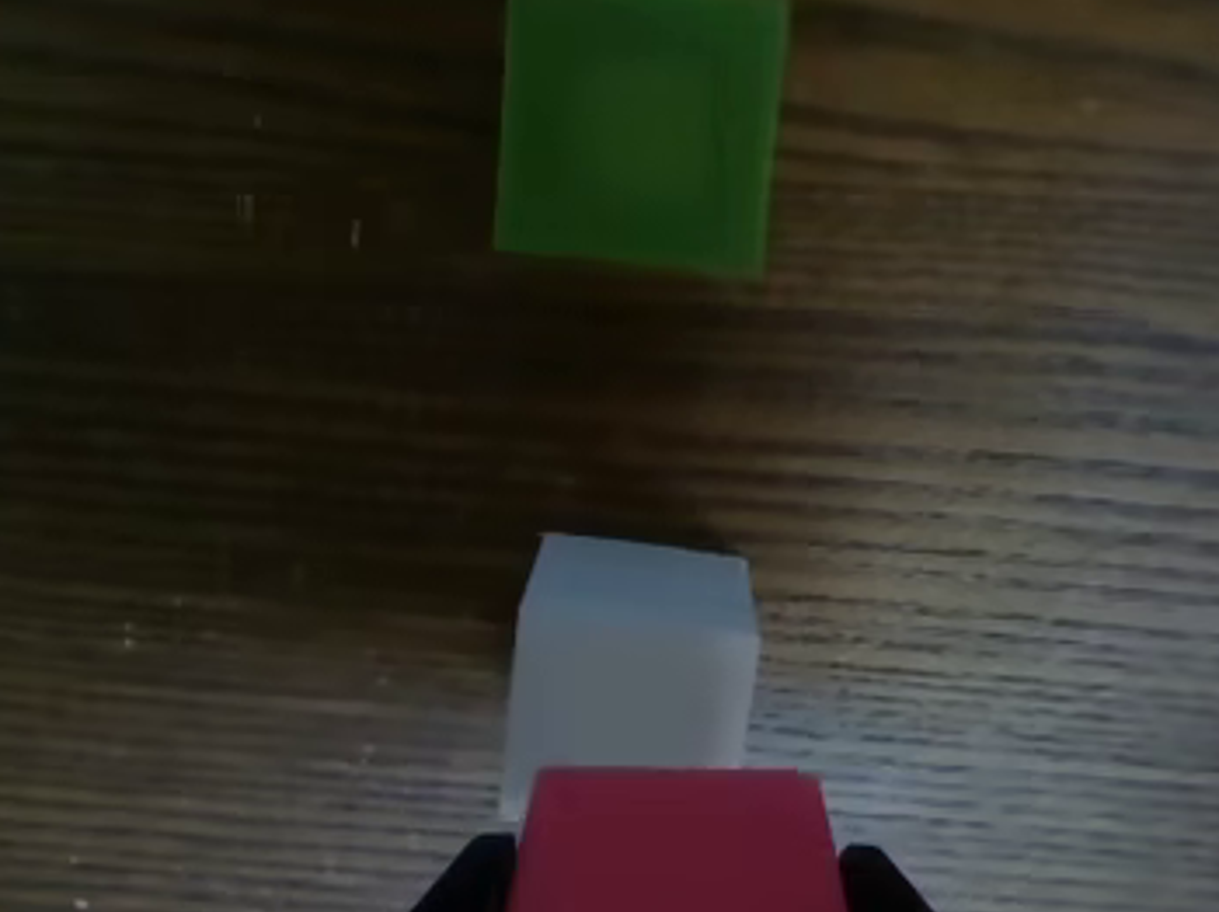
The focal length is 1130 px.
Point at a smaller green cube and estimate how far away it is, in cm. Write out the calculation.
Position in the image: (642, 53)
Edges: (508, 108), (774, 135)
Apparent size = sqrt((774 - 508)^2 + (135 - 108)^2) = 267 px
True size ≈ 2.5 cm
Distance from the camera = focal length * true size / apparent size = 1130 * 2.5 / 267 = 10.6 cm
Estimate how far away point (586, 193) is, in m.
0.106
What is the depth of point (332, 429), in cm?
13.8
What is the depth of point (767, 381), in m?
0.137
